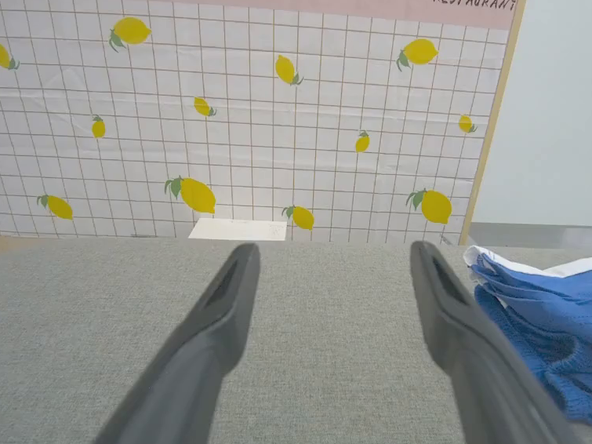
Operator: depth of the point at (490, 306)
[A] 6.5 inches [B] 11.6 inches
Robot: B
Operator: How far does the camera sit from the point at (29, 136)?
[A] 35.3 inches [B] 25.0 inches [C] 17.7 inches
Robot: A
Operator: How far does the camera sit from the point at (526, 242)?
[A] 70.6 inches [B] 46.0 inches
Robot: B
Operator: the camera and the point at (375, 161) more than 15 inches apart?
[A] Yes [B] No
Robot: A
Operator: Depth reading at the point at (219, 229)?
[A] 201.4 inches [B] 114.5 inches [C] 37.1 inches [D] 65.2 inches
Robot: C
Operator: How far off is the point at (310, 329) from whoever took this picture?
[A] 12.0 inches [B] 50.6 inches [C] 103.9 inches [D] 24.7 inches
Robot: A
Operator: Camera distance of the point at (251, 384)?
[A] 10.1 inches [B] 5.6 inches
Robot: A
